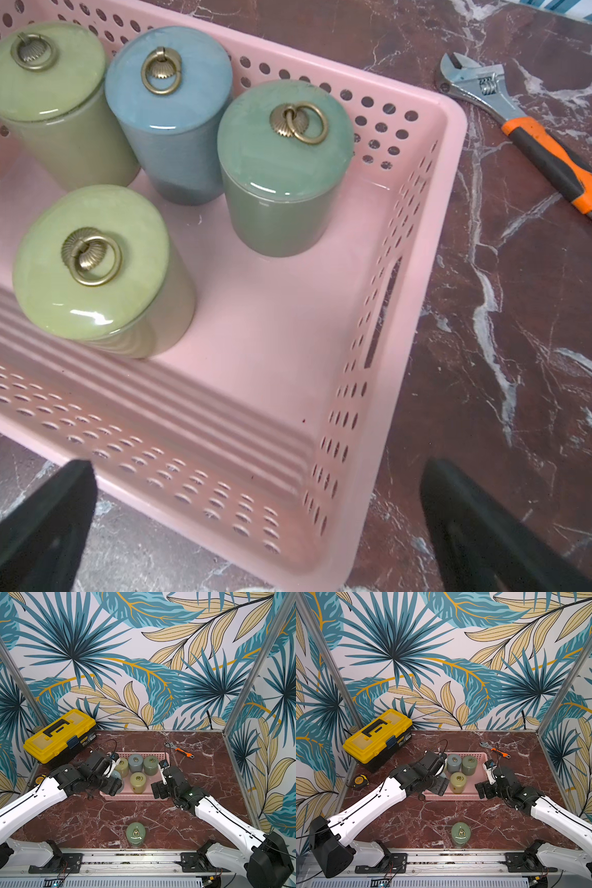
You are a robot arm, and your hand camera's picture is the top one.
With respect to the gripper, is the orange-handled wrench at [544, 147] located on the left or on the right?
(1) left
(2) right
(2) right
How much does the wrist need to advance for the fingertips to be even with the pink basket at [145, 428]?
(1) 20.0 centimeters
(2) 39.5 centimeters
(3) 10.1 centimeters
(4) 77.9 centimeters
(3) 10.1 centimeters
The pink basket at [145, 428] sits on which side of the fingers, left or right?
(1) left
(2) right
(1) left
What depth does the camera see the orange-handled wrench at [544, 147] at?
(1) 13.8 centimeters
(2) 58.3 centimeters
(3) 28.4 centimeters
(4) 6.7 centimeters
(3) 28.4 centimeters
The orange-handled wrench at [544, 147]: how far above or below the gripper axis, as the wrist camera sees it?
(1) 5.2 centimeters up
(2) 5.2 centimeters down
(1) 5.2 centimeters up
